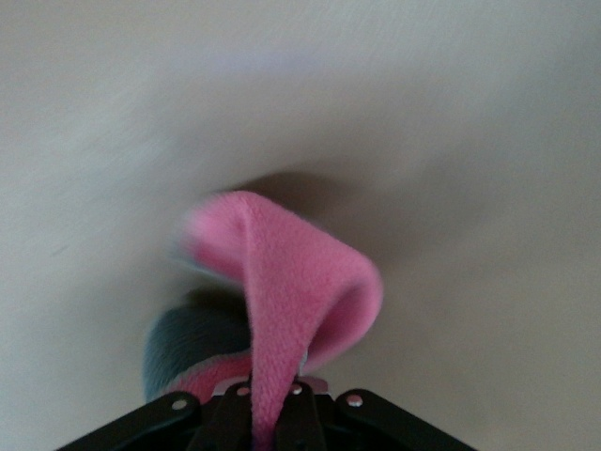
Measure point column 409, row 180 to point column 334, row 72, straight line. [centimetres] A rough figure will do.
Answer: Roughly 5 cm.
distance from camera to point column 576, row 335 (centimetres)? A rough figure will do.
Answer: Roughly 18 cm.
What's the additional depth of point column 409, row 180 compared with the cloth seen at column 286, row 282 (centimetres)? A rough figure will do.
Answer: Roughly 3 cm.
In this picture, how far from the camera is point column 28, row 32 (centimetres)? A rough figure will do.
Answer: Roughly 15 cm.
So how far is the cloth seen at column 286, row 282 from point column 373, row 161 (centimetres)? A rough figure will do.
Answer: Roughly 7 cm.
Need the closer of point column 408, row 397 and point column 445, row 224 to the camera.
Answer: Point column 445, row 224.
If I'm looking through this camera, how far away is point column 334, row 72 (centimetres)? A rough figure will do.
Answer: Roughly 14 cm.
